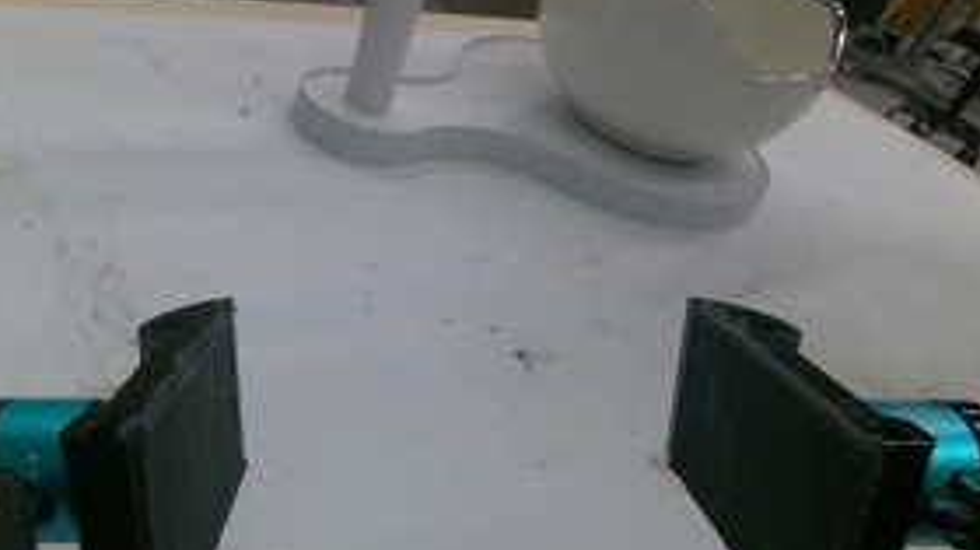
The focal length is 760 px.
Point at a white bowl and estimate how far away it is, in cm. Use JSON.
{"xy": [694, 40], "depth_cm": 29.6}
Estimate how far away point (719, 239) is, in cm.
34.4
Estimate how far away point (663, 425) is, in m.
0.234
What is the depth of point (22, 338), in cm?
19.0
